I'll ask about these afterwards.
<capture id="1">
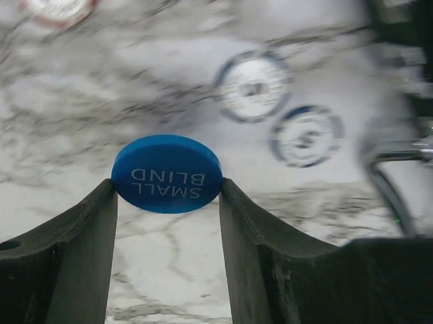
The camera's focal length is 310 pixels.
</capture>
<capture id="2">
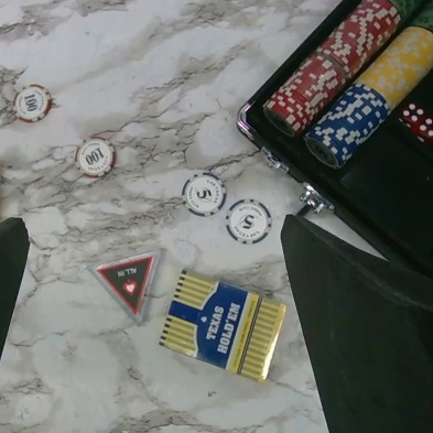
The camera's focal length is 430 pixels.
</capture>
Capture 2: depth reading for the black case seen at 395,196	36.2 centimetres
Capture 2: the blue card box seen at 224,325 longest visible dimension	9.0 centimetres
